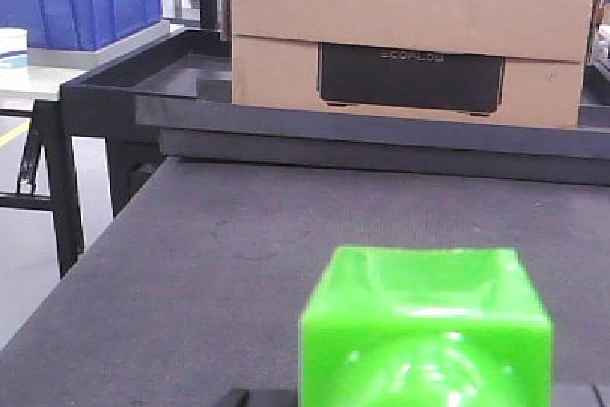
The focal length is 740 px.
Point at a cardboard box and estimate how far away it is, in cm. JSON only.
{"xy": [408, 30], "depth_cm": 94.3}
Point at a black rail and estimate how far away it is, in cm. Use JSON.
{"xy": [545, 151], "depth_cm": 98.1}
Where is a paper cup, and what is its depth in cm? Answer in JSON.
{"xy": [5, 45], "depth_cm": 140.6}
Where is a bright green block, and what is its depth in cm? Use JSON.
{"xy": [425, 394], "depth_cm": 8.0}
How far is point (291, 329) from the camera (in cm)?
64.6
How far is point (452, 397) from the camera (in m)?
0.080
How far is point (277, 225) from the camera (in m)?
0.832
